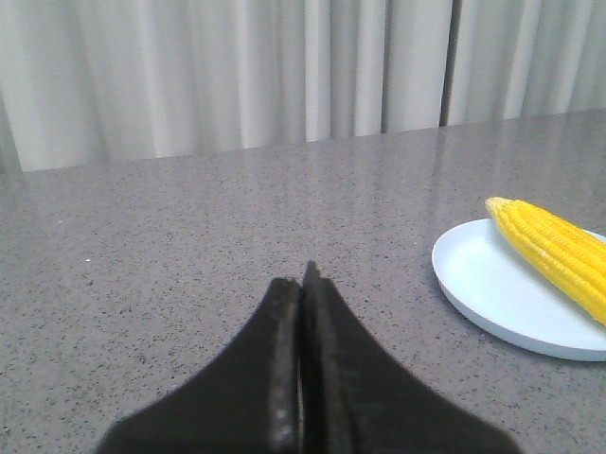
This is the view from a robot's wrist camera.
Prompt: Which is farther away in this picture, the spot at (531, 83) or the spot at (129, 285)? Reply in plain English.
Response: Probably the spot at (531, 83).

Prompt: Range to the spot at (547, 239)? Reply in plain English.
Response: Depth: 38.8 cm.

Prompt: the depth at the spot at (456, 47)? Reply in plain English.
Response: Somewhere near 77.4 cm.

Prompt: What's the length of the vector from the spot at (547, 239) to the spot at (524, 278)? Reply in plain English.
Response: Around 3.9 cm.

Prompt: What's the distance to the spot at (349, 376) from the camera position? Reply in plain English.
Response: About 7.4 cm.

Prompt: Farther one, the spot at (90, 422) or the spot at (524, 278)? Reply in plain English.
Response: The spot at (524, 278) is further.

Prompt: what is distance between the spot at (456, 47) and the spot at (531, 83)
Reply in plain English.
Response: They're about 17.6 cm apart.

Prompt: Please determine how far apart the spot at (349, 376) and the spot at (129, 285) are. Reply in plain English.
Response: 38.1 cm

